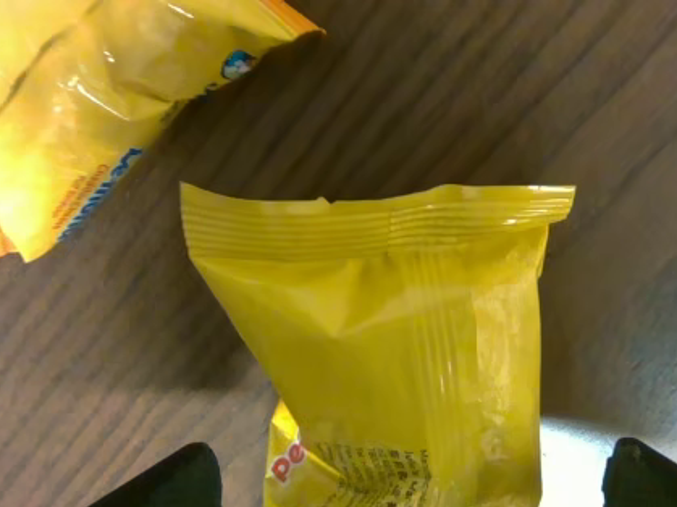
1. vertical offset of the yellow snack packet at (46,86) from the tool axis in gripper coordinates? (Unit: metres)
It's 0.066 metres up in the gripper's frame.
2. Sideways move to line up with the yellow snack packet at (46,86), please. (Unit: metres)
Just about 0.057 metres left.
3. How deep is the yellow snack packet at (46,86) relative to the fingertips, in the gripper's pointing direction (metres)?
0.015 metres.
